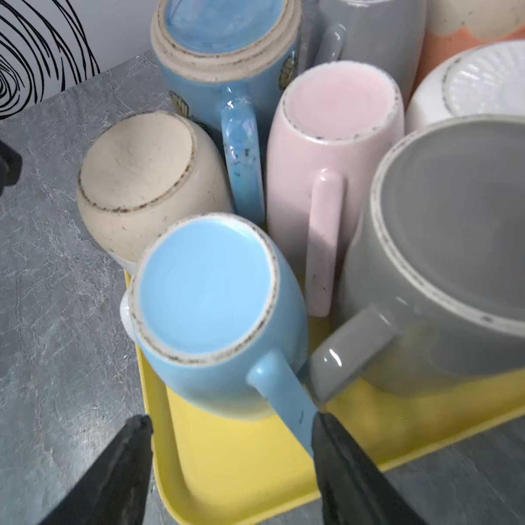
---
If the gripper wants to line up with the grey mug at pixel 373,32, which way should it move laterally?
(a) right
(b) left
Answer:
a
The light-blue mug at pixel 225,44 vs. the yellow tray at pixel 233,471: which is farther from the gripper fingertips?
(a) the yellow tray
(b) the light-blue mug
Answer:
b
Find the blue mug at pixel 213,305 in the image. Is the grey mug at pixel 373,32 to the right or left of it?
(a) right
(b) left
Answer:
a
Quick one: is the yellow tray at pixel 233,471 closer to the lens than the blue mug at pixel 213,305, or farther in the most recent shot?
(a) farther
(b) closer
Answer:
a
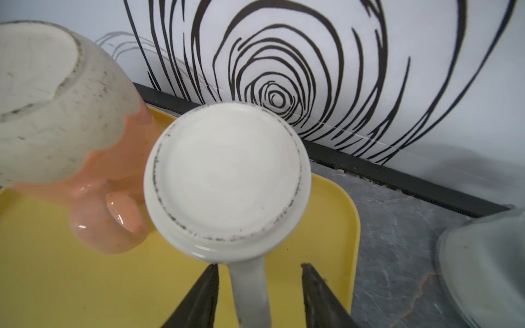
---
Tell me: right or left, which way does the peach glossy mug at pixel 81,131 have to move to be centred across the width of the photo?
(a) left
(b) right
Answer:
b
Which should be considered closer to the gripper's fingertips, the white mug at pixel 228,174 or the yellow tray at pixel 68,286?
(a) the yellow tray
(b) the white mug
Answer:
b
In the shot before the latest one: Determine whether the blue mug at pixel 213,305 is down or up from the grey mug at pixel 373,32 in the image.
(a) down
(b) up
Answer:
a
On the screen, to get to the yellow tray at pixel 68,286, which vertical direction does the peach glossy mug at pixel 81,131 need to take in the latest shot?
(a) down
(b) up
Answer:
a
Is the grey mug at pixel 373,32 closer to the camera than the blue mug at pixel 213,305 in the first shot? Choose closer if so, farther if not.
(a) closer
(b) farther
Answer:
b
